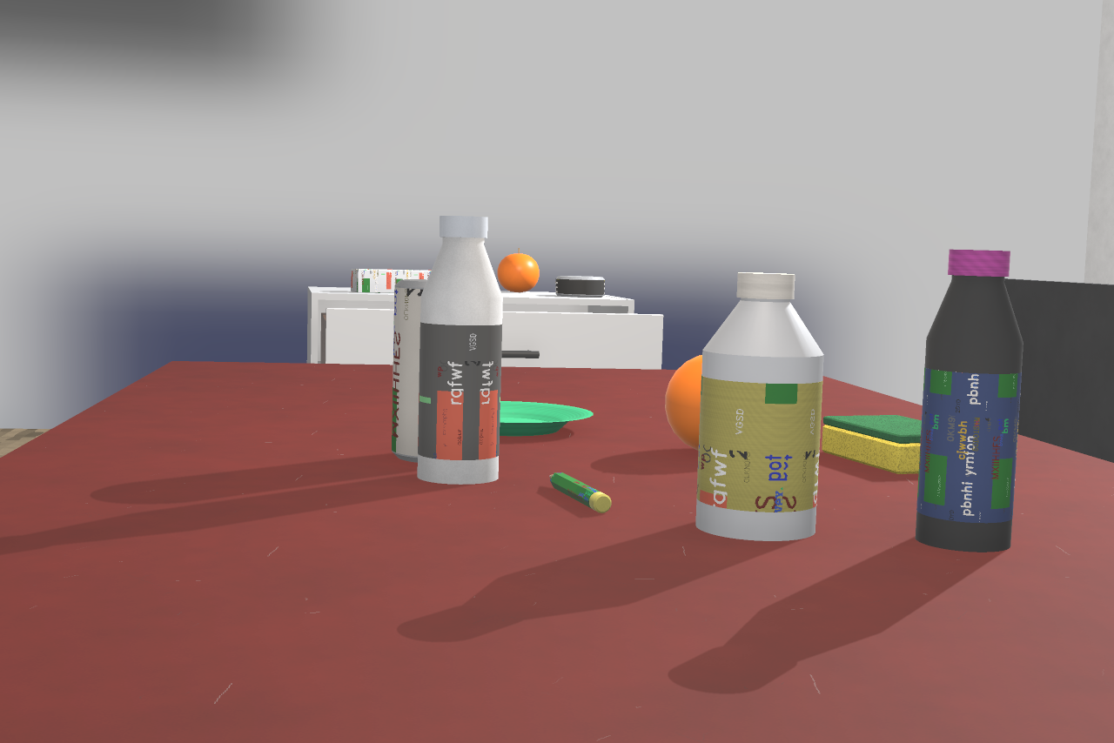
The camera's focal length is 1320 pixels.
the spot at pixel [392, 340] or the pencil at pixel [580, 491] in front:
The pencil at pixel [580, 491]
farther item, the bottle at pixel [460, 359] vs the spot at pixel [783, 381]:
The bottle at pixel [460, 359]
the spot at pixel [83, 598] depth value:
533 millimetres
